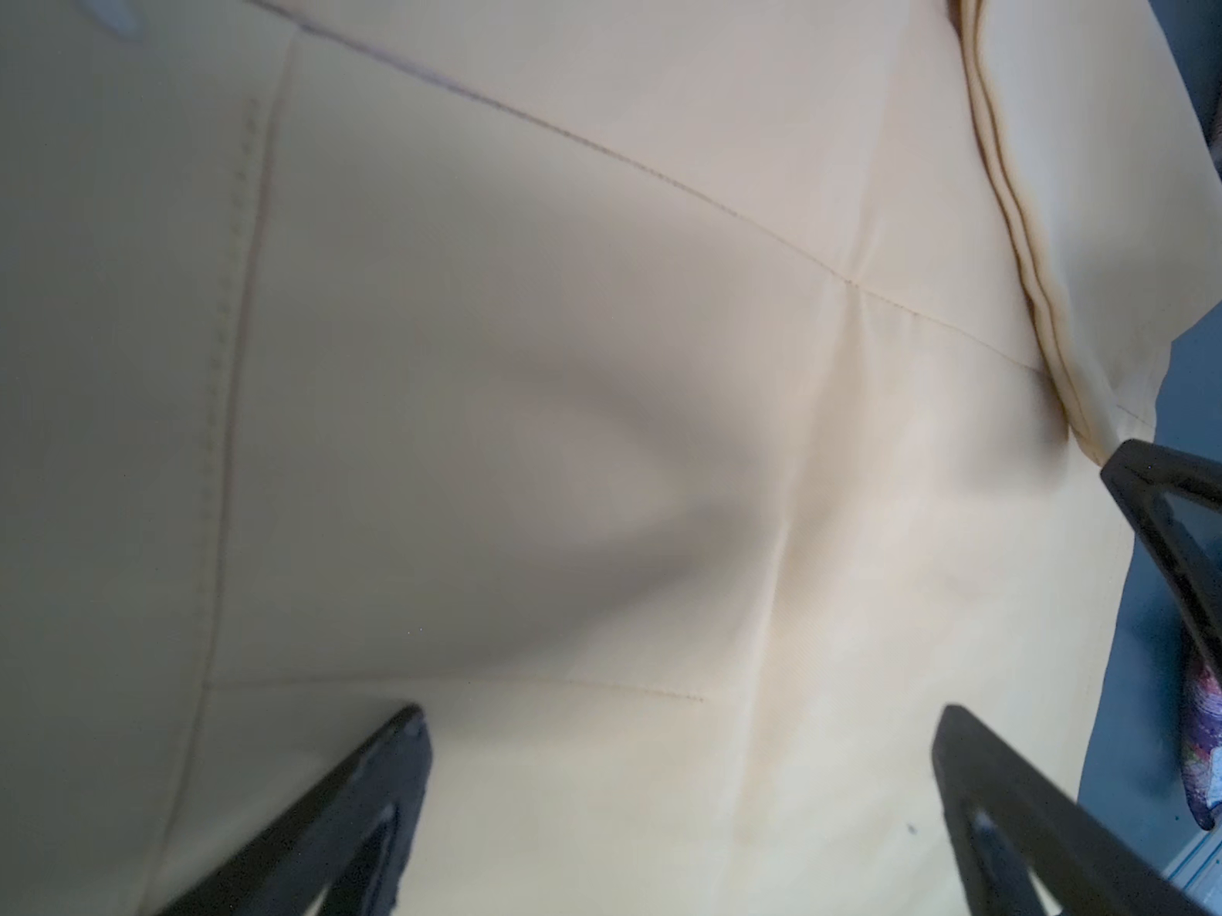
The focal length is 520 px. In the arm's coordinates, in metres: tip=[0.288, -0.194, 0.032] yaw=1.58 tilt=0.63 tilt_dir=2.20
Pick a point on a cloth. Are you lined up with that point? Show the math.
Cloth: pixel (498, 374)
Spot straight below the gripper: (613, 678)
Gap right in the picture: about -0.022 m
Gap up in the picture: about 0.063 m
Picture right, in the arm's axes = (cos(yaw), sin(yaw)) = (cos(1.58), sin(1.58)) = (-0.009, 1.000)
Picture up, in the arm's axes = (-sin(yaw), cos(yaw)) = (-1.000, -0.009)
Move = gap right * picture right + gap up * picture up = -0.022 * (-0.009, 1.000) + 0.063 * (-1.000, -0.009) = (-0.063, -0.023) m
Target = tip + move = (0.288, -0.194) + (-0.063, -0.023) = (0.225, -0.217) m
Distance to move = sqrt((-0.063)^2 + (-0.023)^2) = 0.067 m
Lined up (within 0.02 m)? 0.067 >= 0.02, so no
